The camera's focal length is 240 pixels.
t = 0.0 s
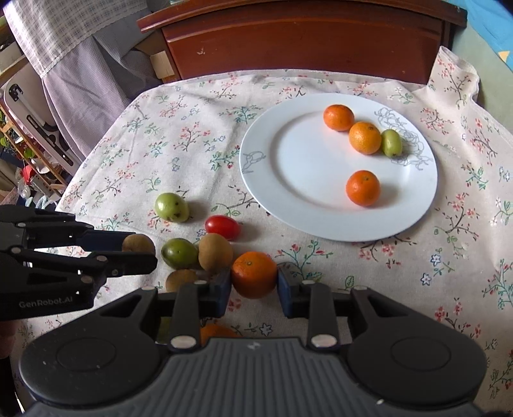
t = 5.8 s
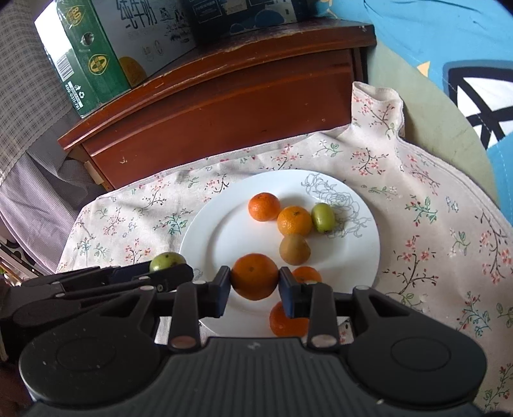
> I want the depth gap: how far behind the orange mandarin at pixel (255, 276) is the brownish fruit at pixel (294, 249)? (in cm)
Approx. 7.4 centimetres
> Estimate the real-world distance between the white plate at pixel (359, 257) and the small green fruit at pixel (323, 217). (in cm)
Approx. 5.1 centimetres
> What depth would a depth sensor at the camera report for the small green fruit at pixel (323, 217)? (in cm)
Approx. 22.1 centimetres
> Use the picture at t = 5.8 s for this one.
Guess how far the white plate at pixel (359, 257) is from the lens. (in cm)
Approx. 19.7 centimetres
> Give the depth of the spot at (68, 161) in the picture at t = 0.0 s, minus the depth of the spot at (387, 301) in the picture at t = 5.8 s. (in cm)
62.8 centimetres
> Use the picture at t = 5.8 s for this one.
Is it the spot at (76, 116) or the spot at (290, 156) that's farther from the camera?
The spot at (76, 116)
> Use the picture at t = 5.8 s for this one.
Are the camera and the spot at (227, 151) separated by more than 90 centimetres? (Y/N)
N
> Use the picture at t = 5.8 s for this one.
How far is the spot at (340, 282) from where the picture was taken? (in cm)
Approx. 19.1 centimetres
